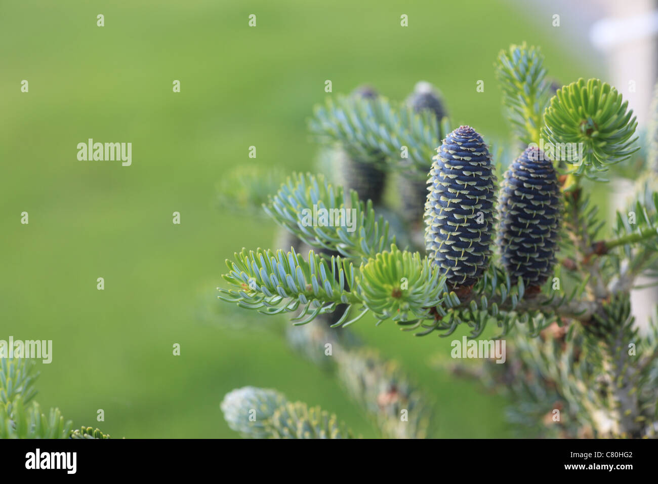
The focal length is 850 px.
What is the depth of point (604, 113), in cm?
28.8
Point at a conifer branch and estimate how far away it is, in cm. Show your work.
Pixel: (278, 416)
Edges: (221, 405), (351, 433)
Size in pixels = sqrt((351 - 221)^2 + (433 - 405)^2) = 133 px
Physical size ≈ 5.7 cm
Depth = focal length * physical size / size in pixels = 850 * 5.7 / 133 = 36.4 cm
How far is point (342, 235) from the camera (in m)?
0.329
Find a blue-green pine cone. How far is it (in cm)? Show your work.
Pixel: (460, 207)
Edges: (458, 285), (463, 126)
Size in pixels = sqrt((463 - 458)^2 + (285 - 126)^2) = 159 px
Physical size ≈ 5.7 cm
Depth = focal length * physical size / size in pixels = 850 * 5.7 / 159 = 30.5 cm
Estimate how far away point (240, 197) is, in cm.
44.3
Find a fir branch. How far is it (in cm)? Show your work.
Pixel: (288, 283)
Edges: (223, 278), (353, 286)
Size in pixels = sqrt((353 - 223)^2 + (286 - 278)^2) = 130 px
Physical size ≈ 4.6 cm
Depth = focal length * physical size / size in pixels = 850 * 4.6 / 130 = 30.1 cm
